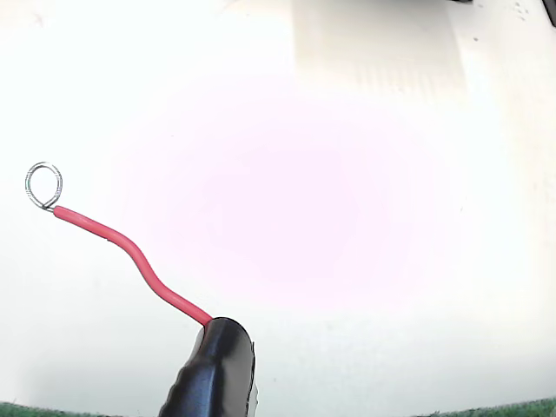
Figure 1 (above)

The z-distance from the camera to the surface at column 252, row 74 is twenty-nine centimetres.
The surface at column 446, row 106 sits twenty-nine centimetres from the camera.
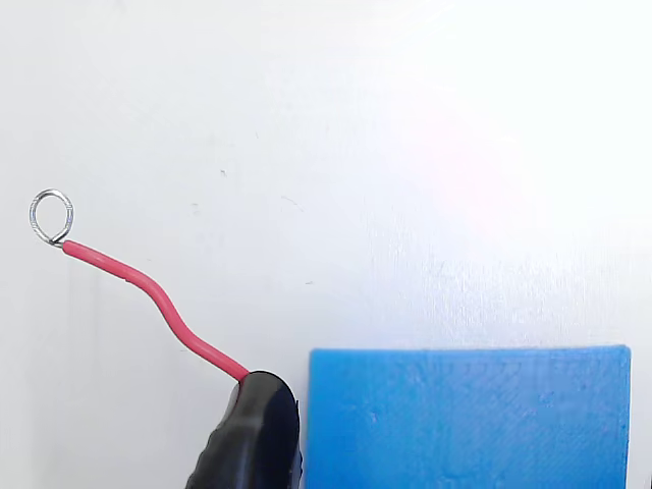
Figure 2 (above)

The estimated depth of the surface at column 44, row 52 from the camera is seventeen centimetres.
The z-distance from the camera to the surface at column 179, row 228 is fifteen centimetres.
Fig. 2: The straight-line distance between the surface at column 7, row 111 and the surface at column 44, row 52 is two centimetres.
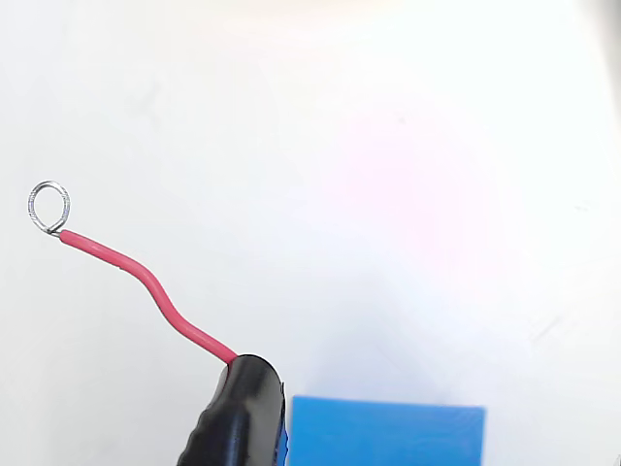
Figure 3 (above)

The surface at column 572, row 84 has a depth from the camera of twenty-five centimetres.
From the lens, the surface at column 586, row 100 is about twenty-five centimetres away.
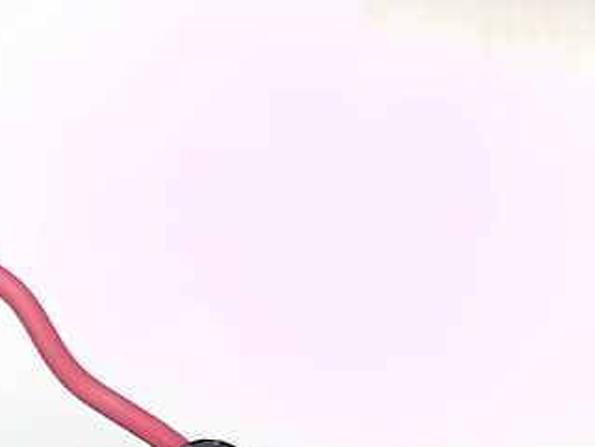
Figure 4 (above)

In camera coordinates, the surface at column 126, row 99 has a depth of thirty centimetres.
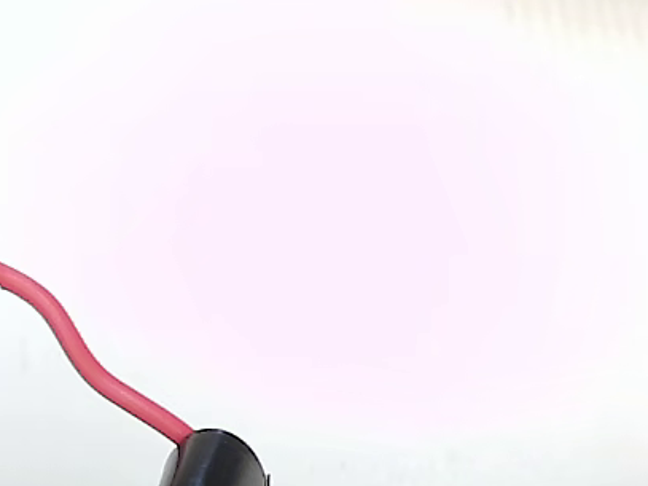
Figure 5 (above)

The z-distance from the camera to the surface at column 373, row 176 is twenty-seven centimetres.
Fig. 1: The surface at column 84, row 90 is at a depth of twenty-eight centimetres.
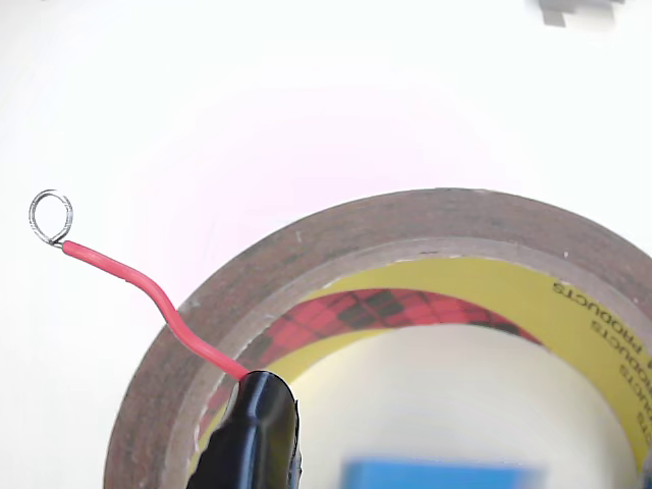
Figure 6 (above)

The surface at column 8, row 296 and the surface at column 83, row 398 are six centimetres apart.
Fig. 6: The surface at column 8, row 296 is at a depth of twenty-six centimetres.
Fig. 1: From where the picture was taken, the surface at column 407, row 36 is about thirty-one centimetres away.
